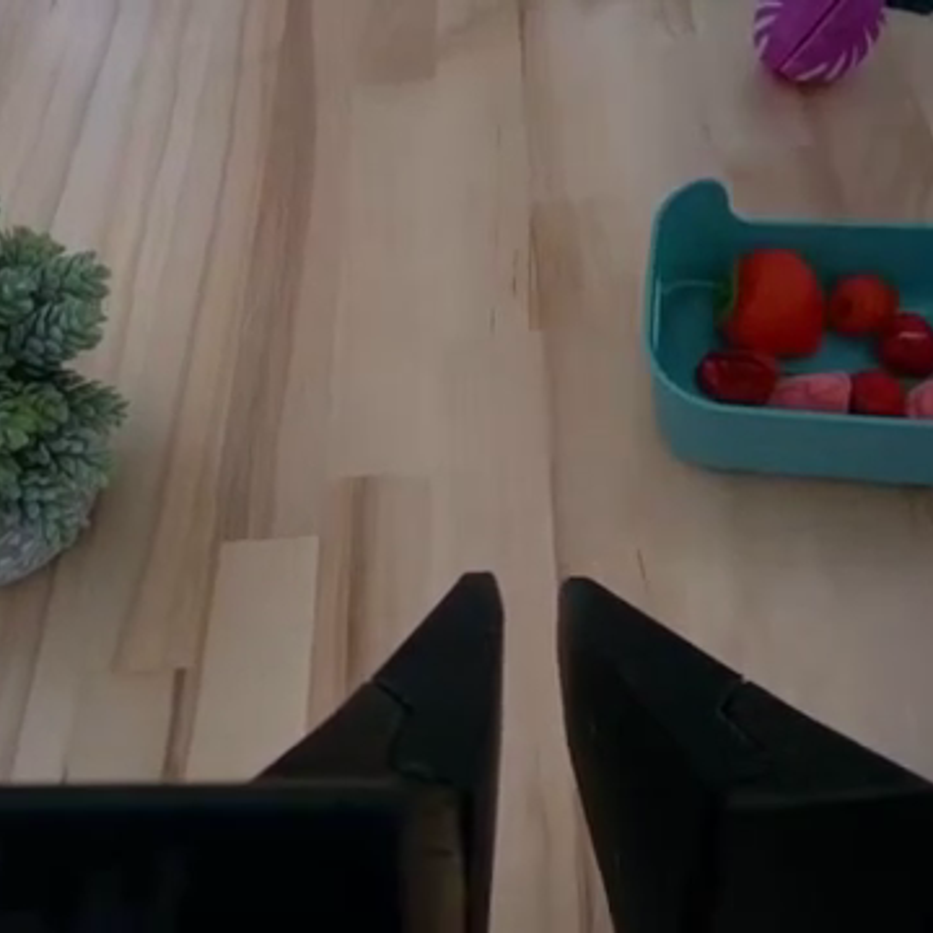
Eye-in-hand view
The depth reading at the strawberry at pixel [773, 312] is 32 cm.
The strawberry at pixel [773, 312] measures 3 cm across.
